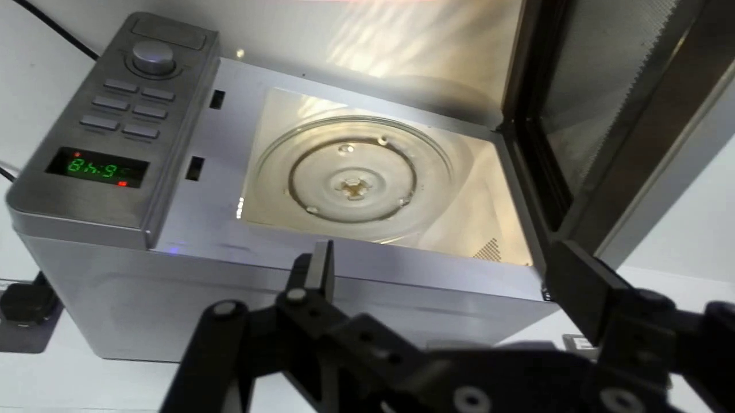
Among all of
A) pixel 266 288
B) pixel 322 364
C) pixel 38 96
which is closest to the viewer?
pixel 322 364

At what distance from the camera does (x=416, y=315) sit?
37.2 cm

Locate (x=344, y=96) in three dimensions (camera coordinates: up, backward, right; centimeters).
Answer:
(12.3, -44.3, -2.0)

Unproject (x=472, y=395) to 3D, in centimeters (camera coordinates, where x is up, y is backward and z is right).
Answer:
(-3.5, -7.3, 2.1)

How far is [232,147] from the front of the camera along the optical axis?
34.9cm

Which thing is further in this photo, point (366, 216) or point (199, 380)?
point (366, 216)

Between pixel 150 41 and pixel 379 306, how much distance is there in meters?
0.31

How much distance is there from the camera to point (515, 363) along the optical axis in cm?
8.5

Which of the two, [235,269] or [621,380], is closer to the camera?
[621,380]

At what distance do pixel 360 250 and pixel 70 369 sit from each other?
44.7cm

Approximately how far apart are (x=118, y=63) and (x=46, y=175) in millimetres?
120

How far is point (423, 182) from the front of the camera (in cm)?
53.7

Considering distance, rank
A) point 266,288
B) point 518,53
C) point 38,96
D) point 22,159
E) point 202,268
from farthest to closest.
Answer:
1. point 22,159
2. point 38,96
3. point 518,53
4. point 266,288
5. point 202,268

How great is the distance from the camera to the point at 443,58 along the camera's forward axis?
43.6 centimetres

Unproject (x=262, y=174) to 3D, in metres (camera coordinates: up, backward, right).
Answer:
(0.041, -0.515, -0.130)

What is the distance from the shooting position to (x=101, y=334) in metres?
0.39

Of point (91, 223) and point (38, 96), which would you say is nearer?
point (91, 223)

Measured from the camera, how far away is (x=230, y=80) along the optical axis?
399 mm

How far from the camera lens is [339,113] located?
0.44 metres

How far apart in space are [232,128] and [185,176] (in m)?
0.07

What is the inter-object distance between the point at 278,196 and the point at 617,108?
40.7cm

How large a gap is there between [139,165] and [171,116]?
0.05 metres

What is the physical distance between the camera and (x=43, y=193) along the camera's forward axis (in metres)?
0.25
